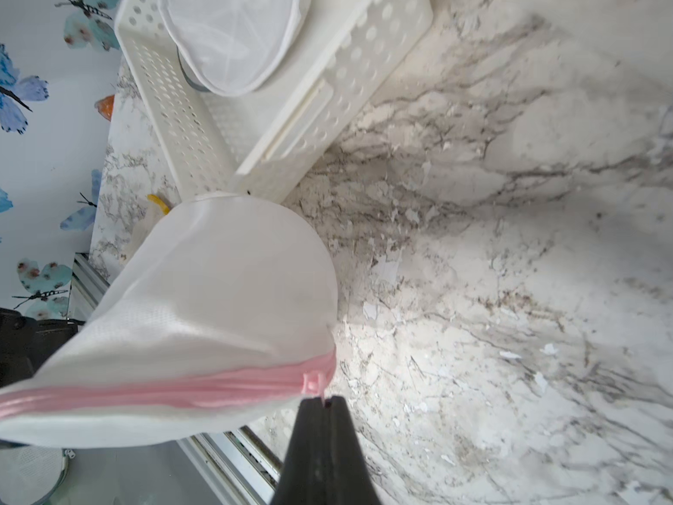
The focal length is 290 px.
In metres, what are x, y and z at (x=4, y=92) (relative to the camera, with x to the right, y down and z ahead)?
(-0.590, -0.264, 0.469)

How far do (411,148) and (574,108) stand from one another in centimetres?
10.0

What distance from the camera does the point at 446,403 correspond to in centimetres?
22.1

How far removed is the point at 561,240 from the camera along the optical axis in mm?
192

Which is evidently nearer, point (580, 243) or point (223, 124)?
point (580, 243)

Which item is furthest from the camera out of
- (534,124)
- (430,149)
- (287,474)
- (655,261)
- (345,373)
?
(345,373)

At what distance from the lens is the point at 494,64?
0.699ft

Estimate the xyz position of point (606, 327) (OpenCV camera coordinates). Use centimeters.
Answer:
(15.5, 4.1, 18.0)

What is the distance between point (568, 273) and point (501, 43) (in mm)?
152

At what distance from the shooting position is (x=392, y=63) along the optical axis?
241 mm

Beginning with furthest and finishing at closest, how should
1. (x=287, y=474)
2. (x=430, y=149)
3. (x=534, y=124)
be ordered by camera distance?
(x=430, y=149) > (x=534, y=124) > (x=287, y=474)

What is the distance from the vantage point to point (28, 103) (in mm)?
495

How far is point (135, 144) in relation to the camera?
48.3cm

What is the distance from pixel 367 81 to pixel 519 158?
0.408ft

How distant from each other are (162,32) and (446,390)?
20.75 inches

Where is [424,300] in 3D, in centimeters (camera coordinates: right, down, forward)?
(6.7, 3.5, 23.1)

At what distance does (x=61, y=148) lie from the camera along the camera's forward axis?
1.801 feet

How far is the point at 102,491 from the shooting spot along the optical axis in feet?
1.628

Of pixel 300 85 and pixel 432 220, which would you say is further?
pixel 432 220

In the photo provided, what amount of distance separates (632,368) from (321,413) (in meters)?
0.192

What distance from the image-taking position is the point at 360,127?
264 mm

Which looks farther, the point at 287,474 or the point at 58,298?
the point at 58,298

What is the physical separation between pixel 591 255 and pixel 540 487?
0.454ft
